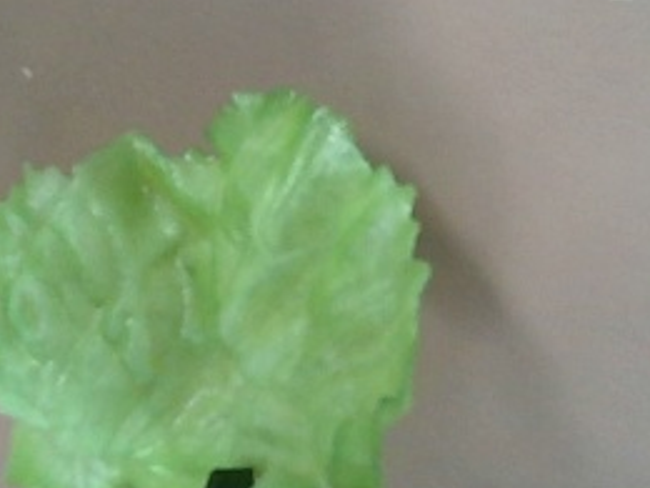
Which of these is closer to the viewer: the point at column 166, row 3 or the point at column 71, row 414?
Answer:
The closer one is the point at column 71, row 414.
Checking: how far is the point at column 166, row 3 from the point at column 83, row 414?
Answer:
Around 9.4 cm, point to point.
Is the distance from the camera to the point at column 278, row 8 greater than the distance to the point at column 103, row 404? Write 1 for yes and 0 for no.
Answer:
1
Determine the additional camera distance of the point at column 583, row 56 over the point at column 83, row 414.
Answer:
3.4 cm behind.
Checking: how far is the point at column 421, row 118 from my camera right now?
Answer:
That's 19.9 cm.
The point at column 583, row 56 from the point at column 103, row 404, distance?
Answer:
Looks like 11.1 cm.
